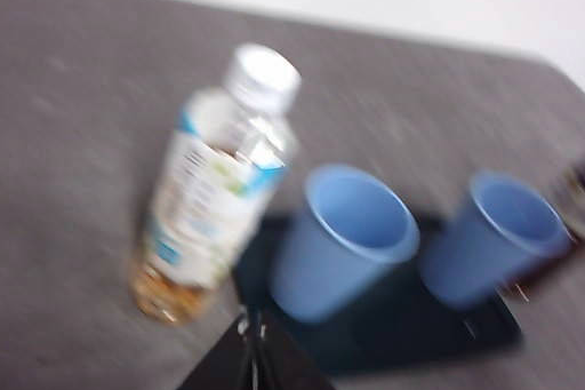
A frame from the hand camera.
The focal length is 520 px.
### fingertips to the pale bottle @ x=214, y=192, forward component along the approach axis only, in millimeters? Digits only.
158

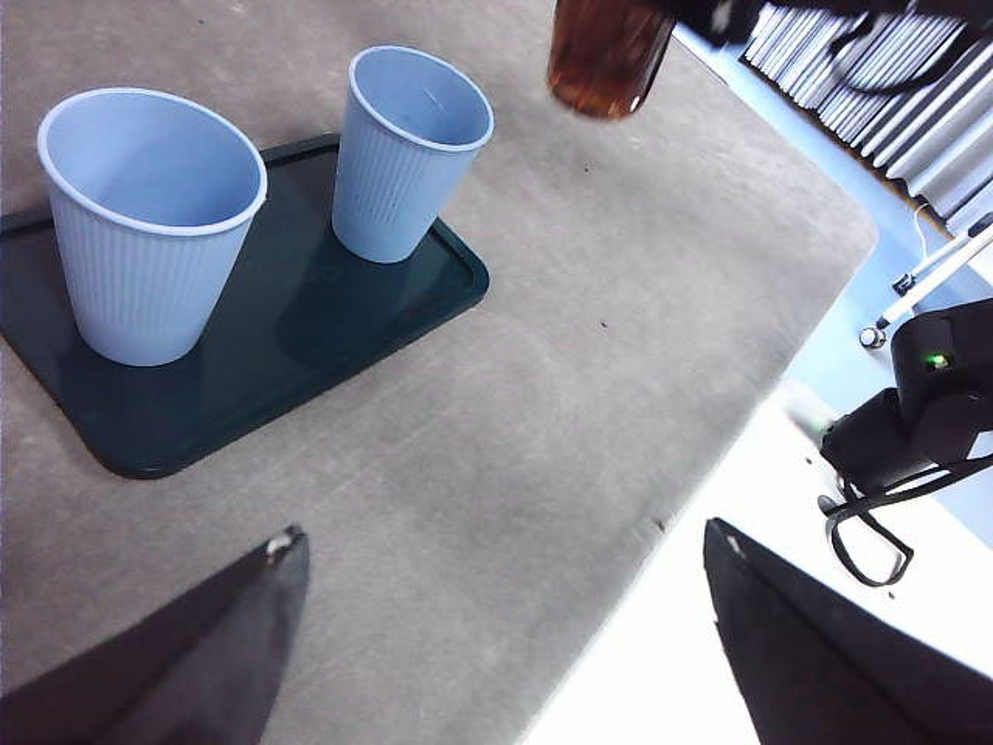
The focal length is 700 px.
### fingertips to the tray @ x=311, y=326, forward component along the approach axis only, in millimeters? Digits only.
285

